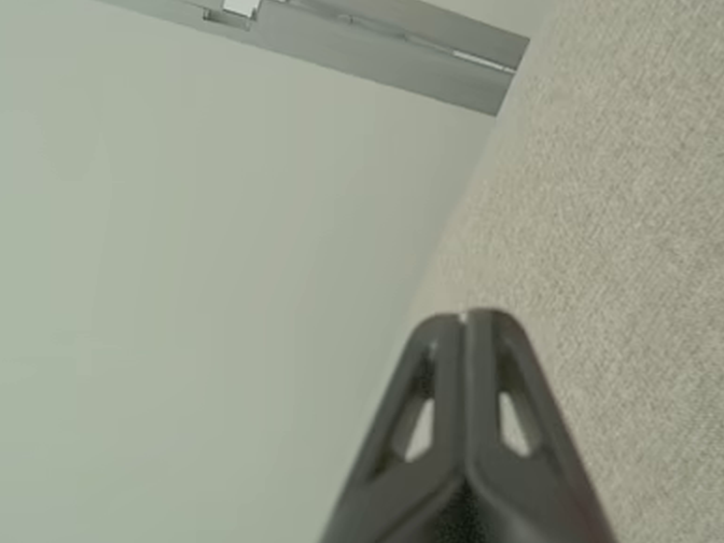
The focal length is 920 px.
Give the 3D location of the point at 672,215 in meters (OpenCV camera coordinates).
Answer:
(0.085, -0.015, 0.247)

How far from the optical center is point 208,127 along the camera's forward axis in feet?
2.511

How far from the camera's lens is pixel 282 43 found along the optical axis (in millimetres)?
730

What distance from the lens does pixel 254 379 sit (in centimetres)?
91.8

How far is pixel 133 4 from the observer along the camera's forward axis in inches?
27.49

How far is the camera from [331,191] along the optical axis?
31.80 inches

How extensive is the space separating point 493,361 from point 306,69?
0.674 metres

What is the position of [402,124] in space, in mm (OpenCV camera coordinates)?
(34, -125, 778)

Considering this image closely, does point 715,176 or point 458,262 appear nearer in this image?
point 715,176

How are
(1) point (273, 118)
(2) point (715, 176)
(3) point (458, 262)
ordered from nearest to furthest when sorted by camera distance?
1. (2) point (715, 176)
2. (3) point (458, 262)
3. (1) point (273, 118)

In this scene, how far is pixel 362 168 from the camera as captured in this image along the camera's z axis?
0.798 metres

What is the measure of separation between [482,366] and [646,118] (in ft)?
0.670

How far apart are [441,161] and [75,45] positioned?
12.14 inches

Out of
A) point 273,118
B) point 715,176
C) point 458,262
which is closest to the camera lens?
point 715,176

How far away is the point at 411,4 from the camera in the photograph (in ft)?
2.393

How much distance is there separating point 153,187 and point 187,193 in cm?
2.8

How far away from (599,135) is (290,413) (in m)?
0.692

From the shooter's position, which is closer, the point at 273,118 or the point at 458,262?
the point at 458,262

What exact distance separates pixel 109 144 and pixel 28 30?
0.106 m

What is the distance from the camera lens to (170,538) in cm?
103.0

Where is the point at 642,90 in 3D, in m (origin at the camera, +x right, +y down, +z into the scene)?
(0.087, -0.056, 0.280)

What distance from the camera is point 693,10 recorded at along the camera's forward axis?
26.3 centimetres
